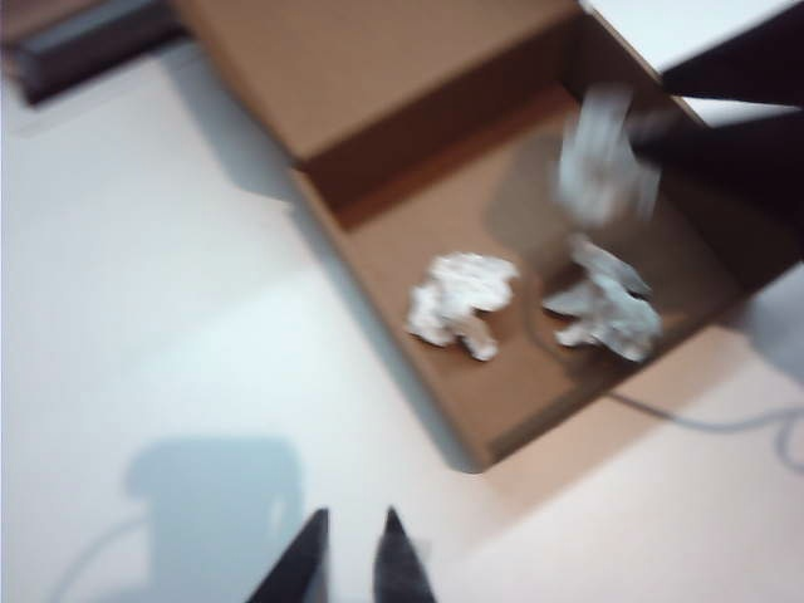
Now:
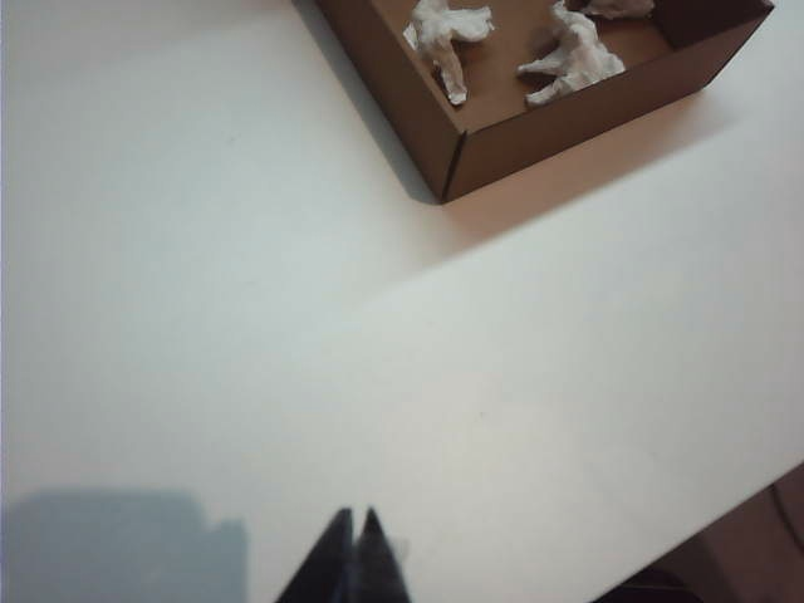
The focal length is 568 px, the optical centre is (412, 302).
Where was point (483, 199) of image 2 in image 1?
[523, 460]
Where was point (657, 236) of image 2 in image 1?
[713, 480]
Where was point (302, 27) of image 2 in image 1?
[328, 290]
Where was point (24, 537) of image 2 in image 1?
out of view
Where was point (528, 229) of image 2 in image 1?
[573, 490]
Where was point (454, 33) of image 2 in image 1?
[474, 309]
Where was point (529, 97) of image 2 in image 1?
[558, 336]
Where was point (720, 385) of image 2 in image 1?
out of view
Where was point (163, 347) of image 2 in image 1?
out of view
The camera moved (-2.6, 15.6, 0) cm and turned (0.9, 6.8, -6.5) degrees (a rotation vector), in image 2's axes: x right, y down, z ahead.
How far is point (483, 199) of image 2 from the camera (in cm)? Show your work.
Match in image 1: (523, 460)
Lens distortion: small
Corrected for the turn = (523, 460) rotated by (-0.9, -6.8, 6.5) degrees = (436, 475)
Parallax in y = 475 - 199 = 276 px
Pixels from centre = 475 - 302 = 173 px
Depth = (focal length × move down - pixels from centre × move ahead) / parallax = (568 × 15.6 - 173 × 0) / 276 = (8860.8 - 0) / 276 = 8860.8 / 276 = 32.1 cm
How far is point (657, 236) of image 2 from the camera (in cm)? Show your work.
Match in image 1: (713, 480)
Lens distortion: small
Corrected for the turn = (713, 480) rotated by (-0.9, -6.8, 6.5) degrees = (612, 508)
Parallax in y = 508 - 236 = 272 px
Pixels from centre = 508 - 302 = 206 px
Depth = (focal length × move down - pixels from centre × move ahead) / parallax = (568 × 15.6 - 206 × 0) / 272 = (8860.8 - 0) / 272 = 8860.8 / 272 = 32.6 cm
